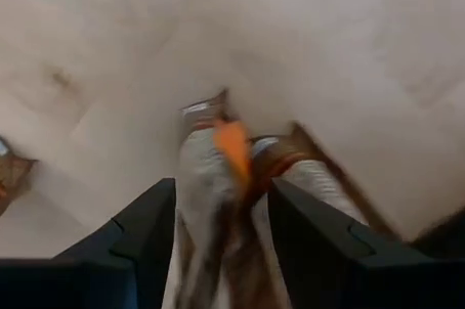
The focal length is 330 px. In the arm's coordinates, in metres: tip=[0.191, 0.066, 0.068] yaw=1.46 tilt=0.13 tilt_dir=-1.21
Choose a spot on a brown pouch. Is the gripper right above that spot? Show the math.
Brown pouch: pixel (213, 177)
Where the gripper would land: (223, 170)
Offset right in the image ≈ -0.004 m
Offset up in the image ≈ -0.002 m
Image right, in the arm's axes = (cos(yaw), sin(yaw)) = (cos(1.46), sin(1.46)) = (0.111, 0.994)
Image up, in the arm's axes = (-sin(yaw), cos(yaw)) = (-0.994, 0.111)
Move = offset right * image right + offset up * image up = -0.004 * (0.111, 0.994) + (-0.002) * (-0.994, 0.111) = (0.002, -0.004) m
New position = tip + move = (0.191, 0.066) + (0.002, -0.004) = (0.193, 0.062) m
Length of the move = sqrt(0.002^2 + (-0.004)^2) = 0.004 m
Lined up (within 0.02 m)? 0.004 < 0.02, so yes
